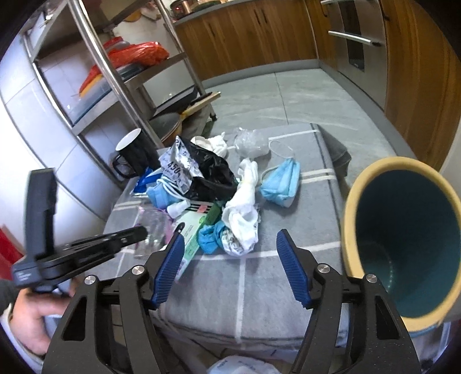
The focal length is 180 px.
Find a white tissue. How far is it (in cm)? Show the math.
Location: (239, 213)
Edge pixels: (225, 206), (254, 206)
Size in the image = 254 - 225 = 29 px
Real size: about 3.6 cm
Distance from the camera = focal length * real size / size in the image = 180 * 3.6 / 29 = 22.3 cm
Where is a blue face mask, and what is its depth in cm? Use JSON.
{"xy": [279, 188], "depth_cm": 24.3}
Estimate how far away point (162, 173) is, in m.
0.369
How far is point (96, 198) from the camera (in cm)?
61.3
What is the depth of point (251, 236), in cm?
19.7
